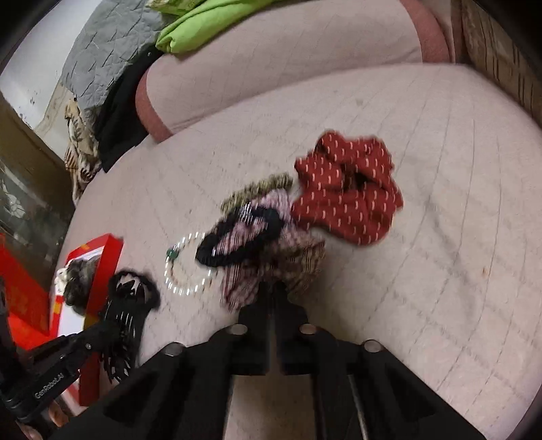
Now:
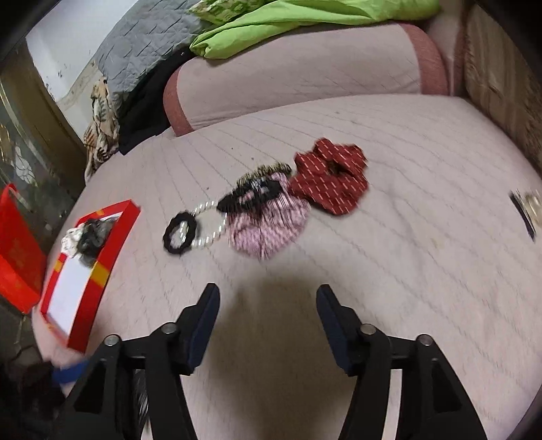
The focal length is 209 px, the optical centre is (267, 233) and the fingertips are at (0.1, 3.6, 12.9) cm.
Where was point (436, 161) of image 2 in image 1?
[468, 152]
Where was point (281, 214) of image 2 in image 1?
[286, 260]
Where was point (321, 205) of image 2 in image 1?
[341, 234]
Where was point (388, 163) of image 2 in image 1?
[415, 158]
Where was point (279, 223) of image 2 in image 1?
[285, 274]
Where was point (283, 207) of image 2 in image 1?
[287, 250]
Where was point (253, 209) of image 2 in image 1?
[244, 261]
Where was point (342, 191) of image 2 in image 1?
[369, 212]
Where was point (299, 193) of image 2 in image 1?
[308, 220]
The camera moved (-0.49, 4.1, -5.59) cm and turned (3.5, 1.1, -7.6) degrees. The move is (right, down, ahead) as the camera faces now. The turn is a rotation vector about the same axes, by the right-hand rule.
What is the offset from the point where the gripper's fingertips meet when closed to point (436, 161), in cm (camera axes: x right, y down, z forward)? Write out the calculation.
Same point in image 1: (468, 152)
Lens distortion: too large to triangulate
Depth by eye ≈ 17.7 cm
Right of the camera ≈ 20.2 cm
Down from the camera ≈ -8.6 cm
From the fingertips = (right, down, depth) - fingertips = (20.2, -8.6, 17.7) - (0.1, 3.6, 12.9) = (20.1, -12.2, 4.8) cm
Would the fingertips close on that exact spot? no
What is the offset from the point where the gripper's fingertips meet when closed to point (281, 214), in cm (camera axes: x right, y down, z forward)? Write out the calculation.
Same point in image 1: (286, 260)
Lens distortion: small
With the camera's turn undone = (286, 260) rotated by (-3.5, -1.1, 7.6) degrees = (278, 275)
Disparity in y = 275 - 214 = 61 px
Pixels from centre = 275 - 233 = 42 px
Depth = (focal length × move down - pixels from centre × move ahead) / disparity = (209 × 4.1 - 42 × (-5.59)) / 61 = (856.9 - (-234.78)) / 61 = 1091.68 / 61 = 17.9 cm
Right of the camera = (x - centre x) × depth / focal length = (281 - 267) × 17.9 / 209 = 1.2 cm
Down from the camera = (y - centre y) × depth / focal length = (214 - 233) × 17.9 / 209 = -1.6 cm
From the fingertips = (right, down, depth) - fingertips = (1.2, -1.6, 17.9) - (0.1, 3.6, 12.9) = (1.1, -5.2, 5.0) cm
Would the fingertips close on that exact spot? no
